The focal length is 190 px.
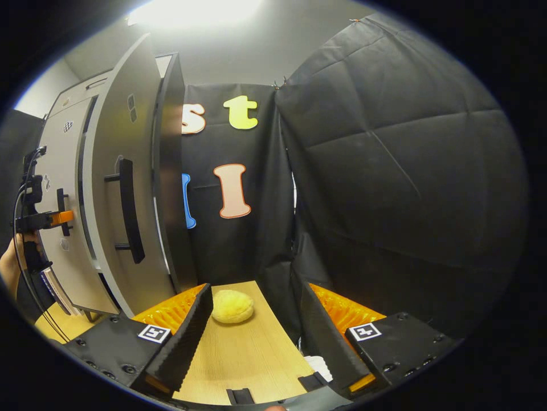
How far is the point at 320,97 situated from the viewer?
0.62 metres

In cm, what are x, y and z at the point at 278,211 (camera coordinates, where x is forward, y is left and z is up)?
(103.1, -3.1, -3.8)

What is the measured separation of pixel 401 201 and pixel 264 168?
0.79m

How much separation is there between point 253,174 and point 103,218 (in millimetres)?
913

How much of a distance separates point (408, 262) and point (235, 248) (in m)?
0.88

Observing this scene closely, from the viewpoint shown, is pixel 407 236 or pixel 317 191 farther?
pixel 317 191

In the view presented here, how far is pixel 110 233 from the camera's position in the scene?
0.16 metres

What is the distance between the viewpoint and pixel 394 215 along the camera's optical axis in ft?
1.44

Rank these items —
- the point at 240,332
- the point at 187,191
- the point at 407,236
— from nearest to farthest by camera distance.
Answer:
the point at 407,236 → the point at 240,332 → the point at 187,191

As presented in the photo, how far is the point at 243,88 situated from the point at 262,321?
146.2 centimetres

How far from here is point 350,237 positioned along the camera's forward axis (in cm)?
62.7

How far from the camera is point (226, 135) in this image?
3.180 ft

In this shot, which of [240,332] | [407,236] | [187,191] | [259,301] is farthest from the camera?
[187,191]

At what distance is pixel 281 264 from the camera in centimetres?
106.2

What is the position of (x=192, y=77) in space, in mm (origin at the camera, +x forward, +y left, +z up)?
(882, 522, 1008)

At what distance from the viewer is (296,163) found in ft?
3.00

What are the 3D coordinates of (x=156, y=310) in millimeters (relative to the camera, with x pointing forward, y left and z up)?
(78, 71, -74)

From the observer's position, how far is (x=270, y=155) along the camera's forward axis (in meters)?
1.04

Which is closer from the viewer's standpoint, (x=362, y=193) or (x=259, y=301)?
(x=362, y=193)

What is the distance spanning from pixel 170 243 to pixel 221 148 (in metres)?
0.74

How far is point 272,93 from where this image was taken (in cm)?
103.2

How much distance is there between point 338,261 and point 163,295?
65.3 cm
